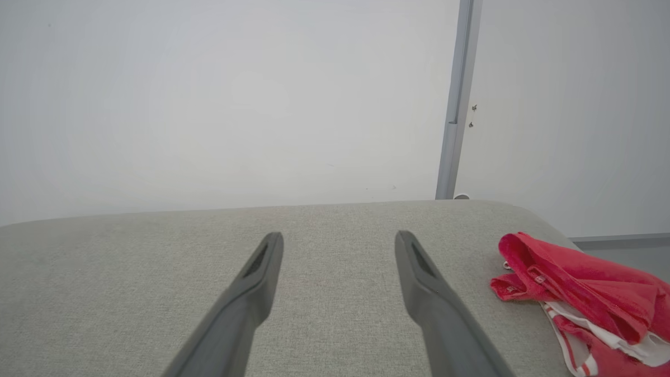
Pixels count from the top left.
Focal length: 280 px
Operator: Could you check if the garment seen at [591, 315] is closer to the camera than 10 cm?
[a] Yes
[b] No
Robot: b
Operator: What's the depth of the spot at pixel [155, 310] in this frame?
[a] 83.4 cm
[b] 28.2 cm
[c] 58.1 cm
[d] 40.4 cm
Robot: b
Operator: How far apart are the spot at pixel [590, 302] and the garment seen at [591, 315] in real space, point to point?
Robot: 1.0 cm.
